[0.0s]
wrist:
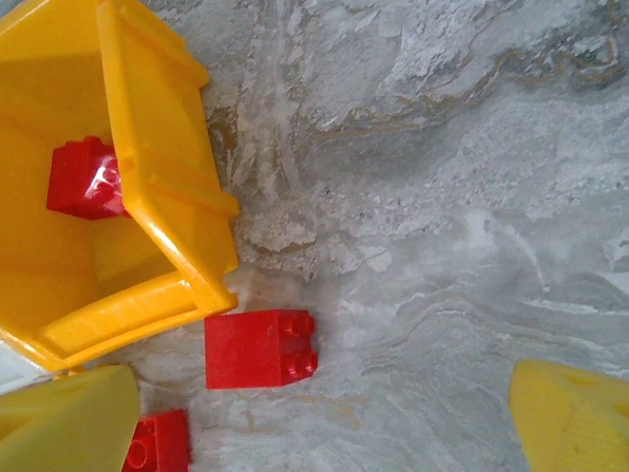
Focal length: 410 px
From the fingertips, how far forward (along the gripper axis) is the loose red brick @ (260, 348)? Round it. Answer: 0.07 meters.
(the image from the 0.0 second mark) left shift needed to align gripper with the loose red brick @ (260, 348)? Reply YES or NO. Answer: YES.
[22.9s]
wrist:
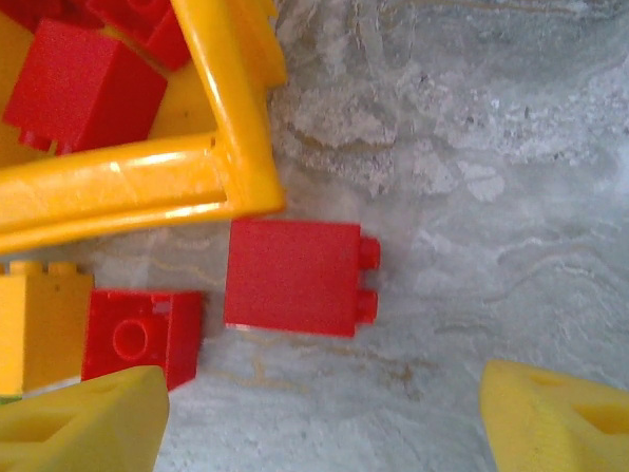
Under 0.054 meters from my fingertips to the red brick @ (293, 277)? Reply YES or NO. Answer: YES.
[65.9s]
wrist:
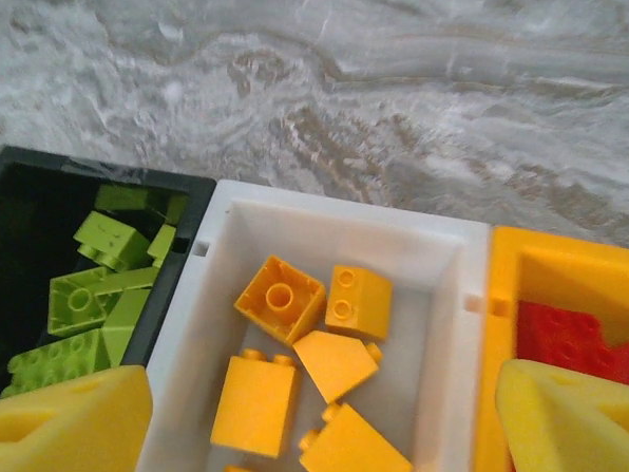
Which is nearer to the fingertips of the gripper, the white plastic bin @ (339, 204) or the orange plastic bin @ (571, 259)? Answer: The white plastic bin.
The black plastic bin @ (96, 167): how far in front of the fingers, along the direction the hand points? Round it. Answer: 0.12 meters.
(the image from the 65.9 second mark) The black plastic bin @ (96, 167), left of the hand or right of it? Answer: Left.
